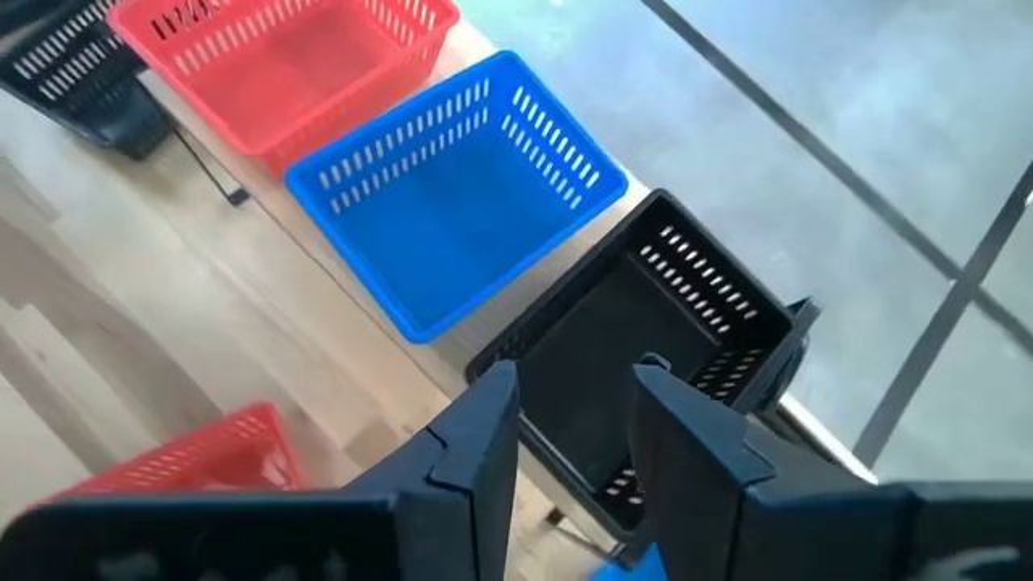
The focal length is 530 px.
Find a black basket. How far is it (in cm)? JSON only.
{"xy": [657, 300], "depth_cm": 33.8}
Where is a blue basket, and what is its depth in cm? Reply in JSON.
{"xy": [460, 184], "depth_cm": 33.8}
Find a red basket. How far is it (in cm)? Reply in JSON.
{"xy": [288, 70], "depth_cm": 34.5}
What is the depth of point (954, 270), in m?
1.685
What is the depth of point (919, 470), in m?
1.430
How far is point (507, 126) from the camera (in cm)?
34.9
